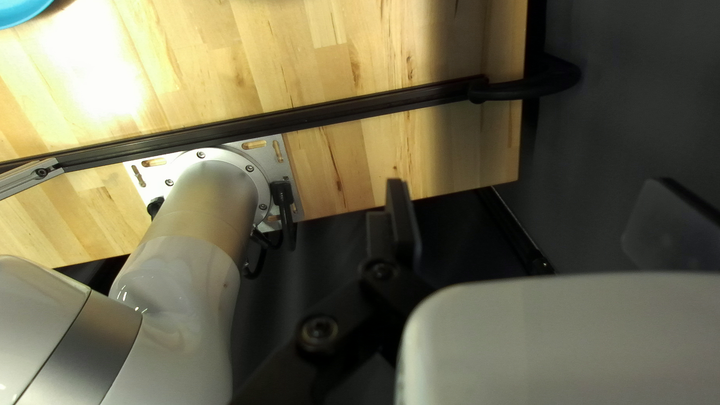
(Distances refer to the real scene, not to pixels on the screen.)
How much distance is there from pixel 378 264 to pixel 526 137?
0.574 meters

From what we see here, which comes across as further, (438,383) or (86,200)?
(86,200)

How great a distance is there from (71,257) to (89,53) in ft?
0.928

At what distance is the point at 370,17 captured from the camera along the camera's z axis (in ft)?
1.324

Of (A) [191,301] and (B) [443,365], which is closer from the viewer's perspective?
(B) [443,365]

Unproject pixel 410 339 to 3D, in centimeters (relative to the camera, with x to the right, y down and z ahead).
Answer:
(1.0, 2.5, 7.2)

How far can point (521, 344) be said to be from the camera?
0.218ft

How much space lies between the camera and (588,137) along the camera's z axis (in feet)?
1.571

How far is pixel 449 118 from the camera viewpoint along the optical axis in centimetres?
46.5

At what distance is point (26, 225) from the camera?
50.1 centimetres

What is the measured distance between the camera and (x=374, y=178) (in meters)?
0.499

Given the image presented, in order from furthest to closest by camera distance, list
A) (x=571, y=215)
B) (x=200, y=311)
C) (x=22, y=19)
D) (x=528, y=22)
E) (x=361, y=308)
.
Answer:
(x=571, y=215), (x=528, y=22), (x=22, y=19), (x=200, y=311), (x=361, y=308)

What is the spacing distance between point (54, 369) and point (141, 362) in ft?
0.139

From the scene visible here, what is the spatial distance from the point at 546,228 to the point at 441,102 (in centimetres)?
31.3

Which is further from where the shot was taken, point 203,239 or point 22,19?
point 22,19

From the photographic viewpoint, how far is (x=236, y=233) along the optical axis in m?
0.374

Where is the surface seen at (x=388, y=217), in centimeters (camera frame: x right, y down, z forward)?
(1.1, 0.5, 13.2)

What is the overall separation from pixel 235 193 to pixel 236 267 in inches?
3.62

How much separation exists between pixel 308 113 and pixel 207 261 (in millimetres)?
203

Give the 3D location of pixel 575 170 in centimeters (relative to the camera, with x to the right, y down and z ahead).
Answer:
(28.6, -4.0, 51.7)

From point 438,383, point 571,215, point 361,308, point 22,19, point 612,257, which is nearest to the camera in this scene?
point 438,383

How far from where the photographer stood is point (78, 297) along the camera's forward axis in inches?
9.12

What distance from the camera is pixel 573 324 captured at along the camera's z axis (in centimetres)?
6.9
